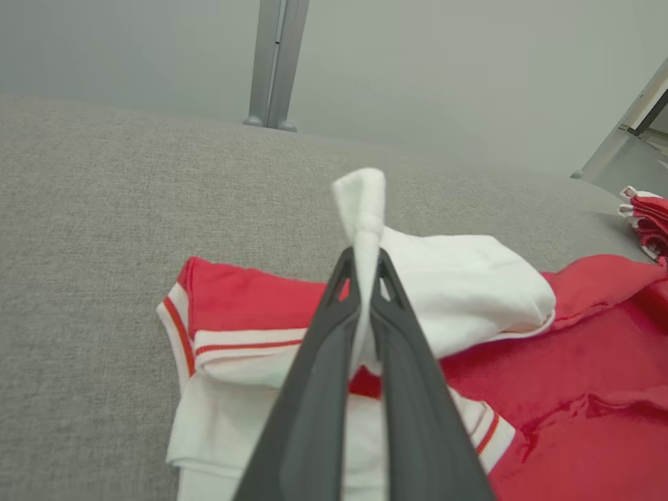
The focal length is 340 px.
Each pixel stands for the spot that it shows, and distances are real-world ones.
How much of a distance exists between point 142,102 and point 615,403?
0.735 m

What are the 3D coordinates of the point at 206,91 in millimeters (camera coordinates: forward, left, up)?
(609, 228, 287)

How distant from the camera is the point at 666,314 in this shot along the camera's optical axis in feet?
0.876

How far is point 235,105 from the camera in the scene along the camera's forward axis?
0.638 metres

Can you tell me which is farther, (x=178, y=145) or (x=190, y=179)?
(x=178, y=145)

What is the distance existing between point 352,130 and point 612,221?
0.509 m

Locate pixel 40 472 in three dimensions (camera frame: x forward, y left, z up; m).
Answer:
(0.123, 0.105, -0.080)

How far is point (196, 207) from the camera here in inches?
9.22

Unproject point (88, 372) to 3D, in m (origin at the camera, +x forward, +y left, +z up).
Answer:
(0.149, 0.104, -0.052)

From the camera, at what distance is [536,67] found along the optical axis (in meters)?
0.724

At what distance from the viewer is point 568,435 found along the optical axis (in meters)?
0.175

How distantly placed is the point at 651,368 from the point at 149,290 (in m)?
0.352

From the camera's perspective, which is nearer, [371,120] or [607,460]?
[607,460]

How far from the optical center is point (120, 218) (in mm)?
212

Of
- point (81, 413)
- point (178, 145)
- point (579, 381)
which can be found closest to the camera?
point (81, 413)

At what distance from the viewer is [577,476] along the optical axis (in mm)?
159

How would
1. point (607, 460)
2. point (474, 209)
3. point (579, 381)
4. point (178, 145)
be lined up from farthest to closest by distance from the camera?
point (474, 209) → point (178, 145) → point (579, 381) → point (607, 460)

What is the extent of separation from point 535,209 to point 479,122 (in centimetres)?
50.6

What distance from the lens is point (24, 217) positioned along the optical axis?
7.70 inches

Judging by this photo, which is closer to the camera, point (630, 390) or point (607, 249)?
point (630, 390)

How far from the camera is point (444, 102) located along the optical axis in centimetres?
73.5

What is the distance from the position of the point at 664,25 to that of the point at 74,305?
1212mm

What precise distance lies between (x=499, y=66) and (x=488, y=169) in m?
0.415
